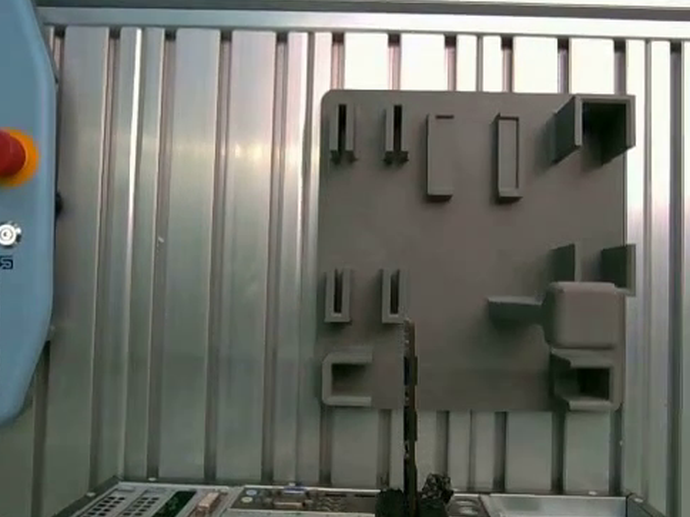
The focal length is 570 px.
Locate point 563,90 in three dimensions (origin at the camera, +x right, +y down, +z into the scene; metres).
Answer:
(0.153, -0.118, 0.392)

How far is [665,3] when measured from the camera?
15.24 inches

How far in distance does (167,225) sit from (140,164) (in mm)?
47

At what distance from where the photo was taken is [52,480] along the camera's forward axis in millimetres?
389

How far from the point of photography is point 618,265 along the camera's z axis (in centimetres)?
34.6

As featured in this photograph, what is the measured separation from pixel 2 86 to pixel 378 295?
0.277 meters

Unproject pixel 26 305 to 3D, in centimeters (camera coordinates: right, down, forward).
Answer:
(-20.1, 3.0, 36.4)

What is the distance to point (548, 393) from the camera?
0.369 metres

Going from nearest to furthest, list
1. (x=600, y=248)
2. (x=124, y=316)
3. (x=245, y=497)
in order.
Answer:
(x=245, y=497) → (x=600, y=248) → (x=124, y=316)

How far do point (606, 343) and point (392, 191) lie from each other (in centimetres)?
18.7

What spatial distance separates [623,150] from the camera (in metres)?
0.349

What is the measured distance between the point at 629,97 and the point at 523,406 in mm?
208

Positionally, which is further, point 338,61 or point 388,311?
point 338,61

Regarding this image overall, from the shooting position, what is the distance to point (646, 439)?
0.369 m

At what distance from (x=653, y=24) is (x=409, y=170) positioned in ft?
0.661

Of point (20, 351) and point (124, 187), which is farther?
point (124, 187)

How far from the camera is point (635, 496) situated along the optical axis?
0.357m

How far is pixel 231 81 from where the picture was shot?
1.322 ft

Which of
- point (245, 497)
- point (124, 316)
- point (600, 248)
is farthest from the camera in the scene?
point (124, 316)

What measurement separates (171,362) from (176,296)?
0.045 m

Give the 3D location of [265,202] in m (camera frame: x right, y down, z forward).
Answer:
(-0.054, -0.038, 0.394)

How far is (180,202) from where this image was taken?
1.305ft
